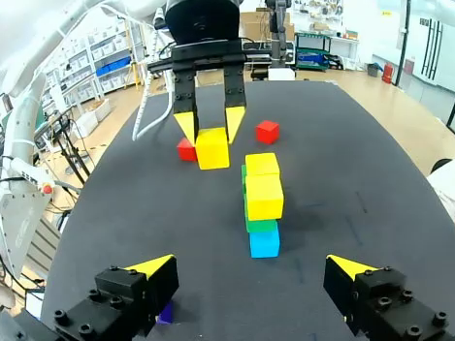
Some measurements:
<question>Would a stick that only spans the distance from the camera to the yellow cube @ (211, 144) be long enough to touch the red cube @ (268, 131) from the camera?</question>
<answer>no</answer>
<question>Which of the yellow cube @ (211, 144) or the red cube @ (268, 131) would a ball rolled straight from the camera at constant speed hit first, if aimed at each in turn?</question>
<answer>the yellow cube</answer>
